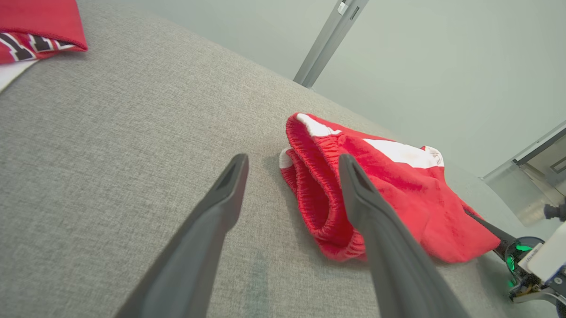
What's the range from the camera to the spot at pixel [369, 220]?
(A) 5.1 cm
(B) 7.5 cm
(B)

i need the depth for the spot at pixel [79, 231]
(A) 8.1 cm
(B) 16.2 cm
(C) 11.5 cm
(C)

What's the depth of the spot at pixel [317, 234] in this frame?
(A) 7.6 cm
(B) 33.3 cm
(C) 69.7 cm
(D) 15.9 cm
(D)

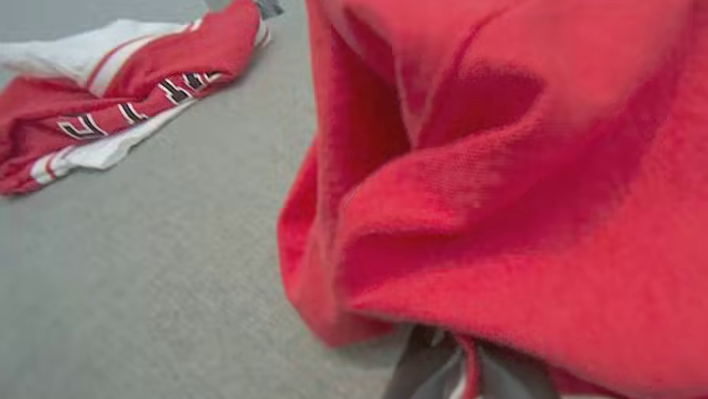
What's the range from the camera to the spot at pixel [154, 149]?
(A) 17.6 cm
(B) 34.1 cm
(B)

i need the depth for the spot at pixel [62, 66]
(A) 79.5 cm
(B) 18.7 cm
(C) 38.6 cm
(C)

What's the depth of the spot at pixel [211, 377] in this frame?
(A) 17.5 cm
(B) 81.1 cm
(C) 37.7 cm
(A)

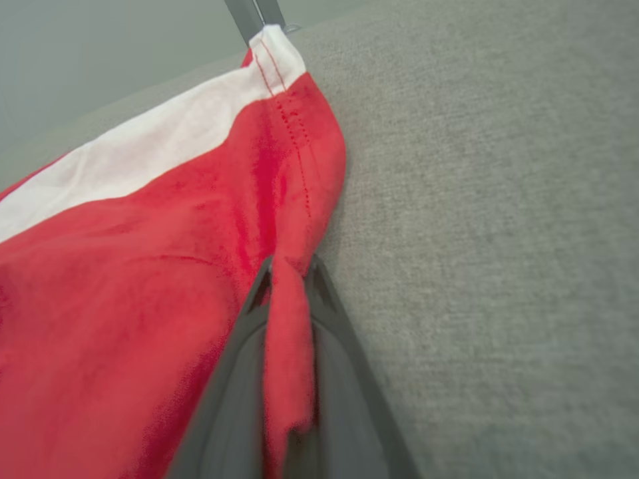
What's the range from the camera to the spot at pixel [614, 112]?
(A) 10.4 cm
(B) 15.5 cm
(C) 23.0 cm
(A)

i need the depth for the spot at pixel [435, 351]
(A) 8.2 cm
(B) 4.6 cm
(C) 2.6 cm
(A)

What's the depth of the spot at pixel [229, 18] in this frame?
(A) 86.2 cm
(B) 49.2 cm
(B)

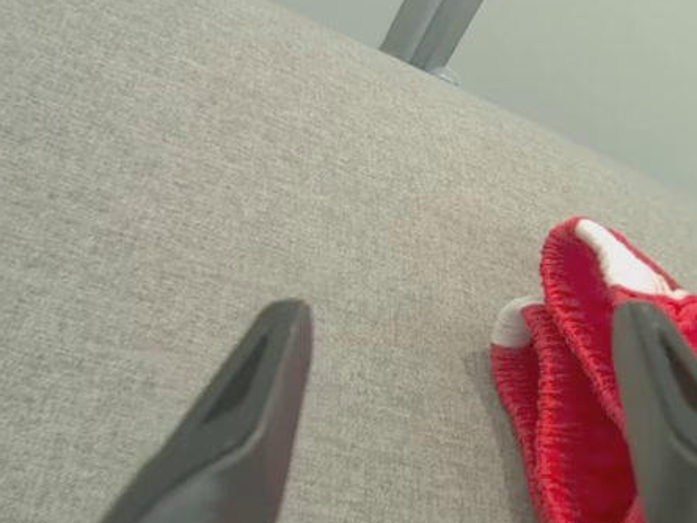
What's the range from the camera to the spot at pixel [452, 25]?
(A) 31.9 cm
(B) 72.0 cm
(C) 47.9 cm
(B)

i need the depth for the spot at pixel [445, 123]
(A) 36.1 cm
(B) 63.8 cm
(A)

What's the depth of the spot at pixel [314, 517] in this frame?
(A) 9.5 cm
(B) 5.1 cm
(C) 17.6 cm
(C)

